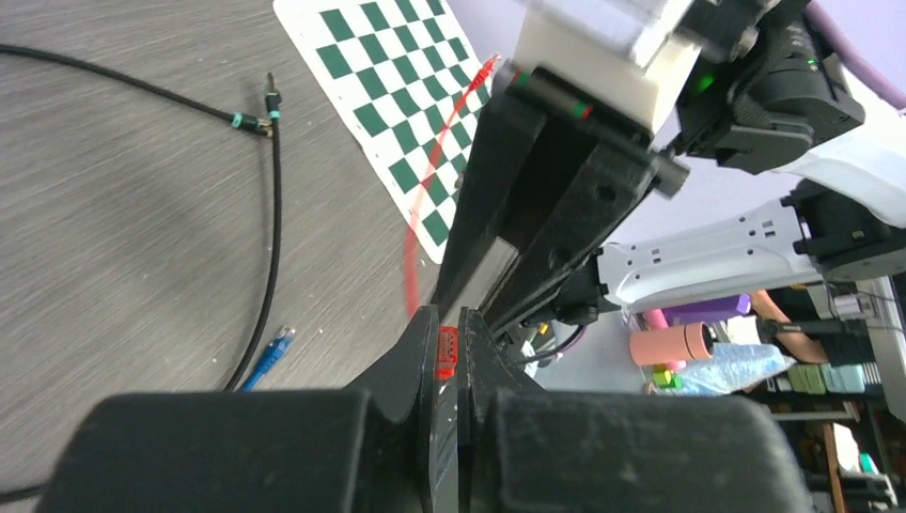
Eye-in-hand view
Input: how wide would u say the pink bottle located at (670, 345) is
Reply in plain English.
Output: I'd estimate 2.4 inches.
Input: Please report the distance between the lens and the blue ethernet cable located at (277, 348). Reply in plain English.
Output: The camera is 14.8 inches from the blue ethernet cable located at (277, 348).
